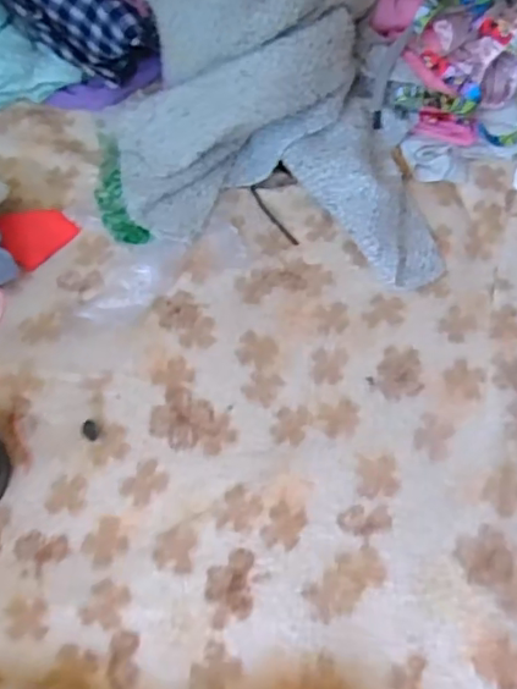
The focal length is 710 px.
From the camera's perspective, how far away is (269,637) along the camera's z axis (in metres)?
0.463

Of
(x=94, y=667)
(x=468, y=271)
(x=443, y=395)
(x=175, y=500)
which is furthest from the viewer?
(x=468, y=271)

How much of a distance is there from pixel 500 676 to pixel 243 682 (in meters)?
0.154

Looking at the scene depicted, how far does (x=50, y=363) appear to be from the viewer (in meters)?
0.536

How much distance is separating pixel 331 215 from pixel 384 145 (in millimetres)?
84

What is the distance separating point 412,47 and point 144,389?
38.3 centimetres

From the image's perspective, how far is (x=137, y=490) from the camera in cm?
49.8

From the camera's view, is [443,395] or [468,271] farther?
[468,271]

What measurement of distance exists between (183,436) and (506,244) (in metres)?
0.317

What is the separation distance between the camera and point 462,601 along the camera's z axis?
47.9 cm

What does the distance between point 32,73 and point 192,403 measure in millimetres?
349

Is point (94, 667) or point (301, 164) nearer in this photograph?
point (94, 667)

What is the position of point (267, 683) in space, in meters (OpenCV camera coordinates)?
(0.004, 0.206, 0.452)

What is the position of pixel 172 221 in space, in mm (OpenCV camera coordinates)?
(-72, -104, 583)

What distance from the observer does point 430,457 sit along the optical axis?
1.733 feet

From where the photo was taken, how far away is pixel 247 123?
1.815ft

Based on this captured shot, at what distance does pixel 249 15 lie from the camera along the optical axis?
0.516m

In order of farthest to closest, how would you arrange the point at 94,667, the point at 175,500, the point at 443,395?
1. the point at 443,395
2. the point at 175,500
3. the point at 94,667

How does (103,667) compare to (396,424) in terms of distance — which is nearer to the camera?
(103,667)

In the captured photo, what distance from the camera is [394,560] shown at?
493 millimetres

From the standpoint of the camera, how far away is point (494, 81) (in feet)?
2.162

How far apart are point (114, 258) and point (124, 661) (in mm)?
298

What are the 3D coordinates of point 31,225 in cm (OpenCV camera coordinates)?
(-19.5, -10.2, 58.3)
